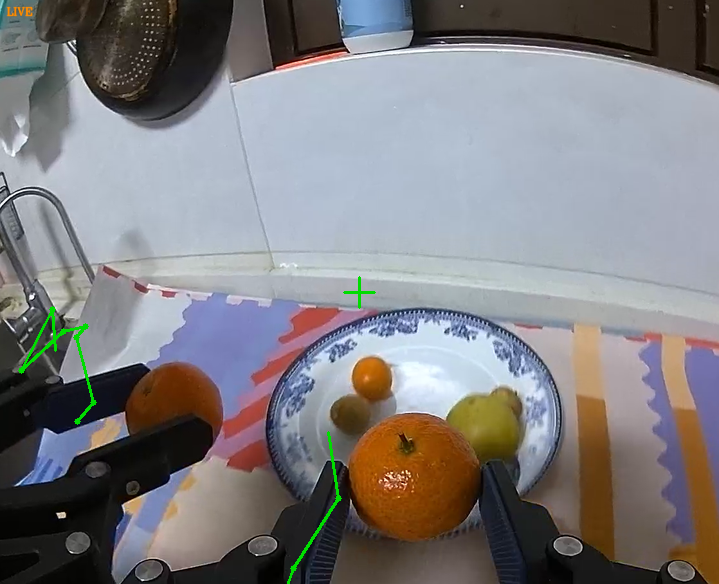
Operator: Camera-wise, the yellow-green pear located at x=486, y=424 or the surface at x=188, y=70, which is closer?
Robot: yellow-green pear located at x=486, y=424
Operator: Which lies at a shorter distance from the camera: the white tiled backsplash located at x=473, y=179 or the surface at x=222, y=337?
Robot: white tiled backsplash located at x=473, y=179
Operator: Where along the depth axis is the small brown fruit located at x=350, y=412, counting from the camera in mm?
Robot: 270
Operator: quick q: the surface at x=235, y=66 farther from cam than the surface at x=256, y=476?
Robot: yes
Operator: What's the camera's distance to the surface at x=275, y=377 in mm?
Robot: 344
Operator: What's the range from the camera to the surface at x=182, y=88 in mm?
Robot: 321
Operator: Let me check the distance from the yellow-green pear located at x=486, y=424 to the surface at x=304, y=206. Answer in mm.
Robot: 262
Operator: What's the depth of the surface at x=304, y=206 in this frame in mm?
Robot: 376
